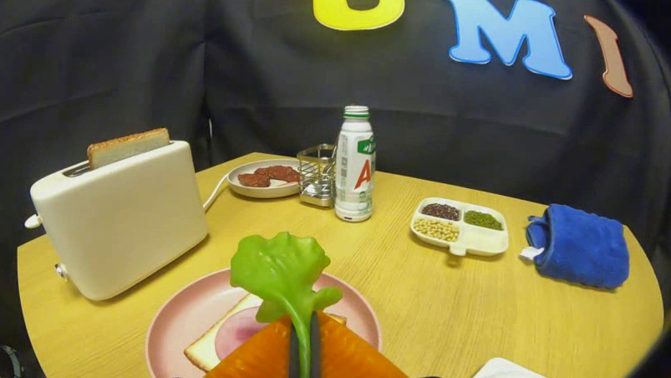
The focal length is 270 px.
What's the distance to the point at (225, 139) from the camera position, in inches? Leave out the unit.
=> 35.9
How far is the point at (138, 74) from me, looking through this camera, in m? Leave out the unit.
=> 0.592
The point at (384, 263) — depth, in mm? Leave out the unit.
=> 332
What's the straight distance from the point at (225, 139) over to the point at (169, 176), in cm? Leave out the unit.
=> 68.7
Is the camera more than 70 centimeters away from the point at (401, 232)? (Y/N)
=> N
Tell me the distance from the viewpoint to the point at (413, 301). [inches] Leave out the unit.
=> 10.3
